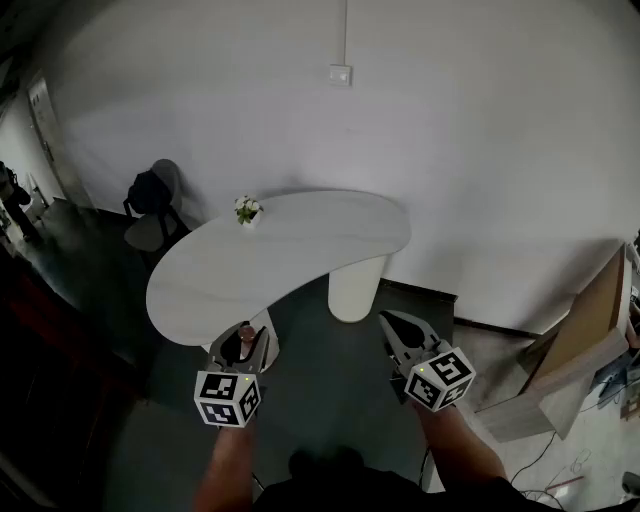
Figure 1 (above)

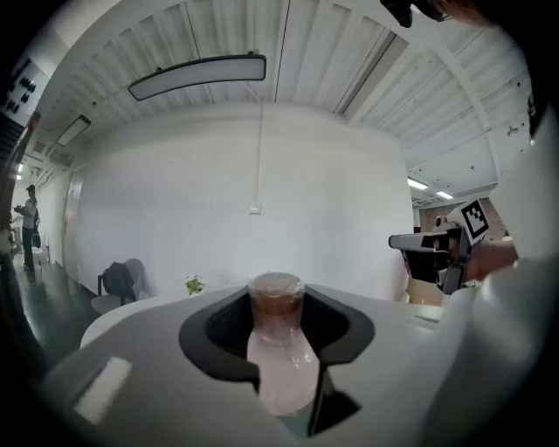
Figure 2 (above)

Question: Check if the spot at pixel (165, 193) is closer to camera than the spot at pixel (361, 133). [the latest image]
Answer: Yep.

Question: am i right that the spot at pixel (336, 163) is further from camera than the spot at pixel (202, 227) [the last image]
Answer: Yep.

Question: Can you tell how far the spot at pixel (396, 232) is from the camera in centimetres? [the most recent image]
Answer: Approx. 122.6cm.

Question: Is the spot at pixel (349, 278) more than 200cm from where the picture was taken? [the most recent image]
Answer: Nope.

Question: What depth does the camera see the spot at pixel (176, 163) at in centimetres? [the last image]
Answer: Approx. 101.5cm.

